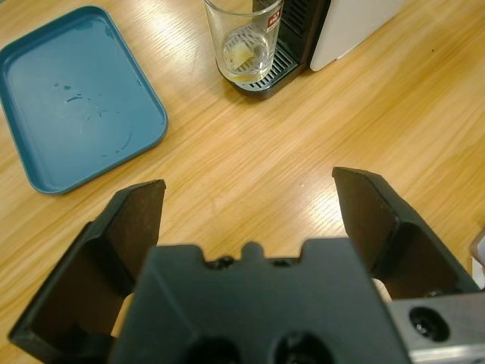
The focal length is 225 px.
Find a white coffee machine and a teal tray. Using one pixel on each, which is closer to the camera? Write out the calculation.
White coffee machine: pixel (345, 23), depth ≈ 23.5 cm
Teal tray: pixel (71, 91), depth ≈ 28.1 cm
Depths: 23.5 < 28.1
Answer: white coffee machine
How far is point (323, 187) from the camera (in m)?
0.261
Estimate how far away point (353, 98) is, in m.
0.286
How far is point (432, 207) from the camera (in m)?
0.257
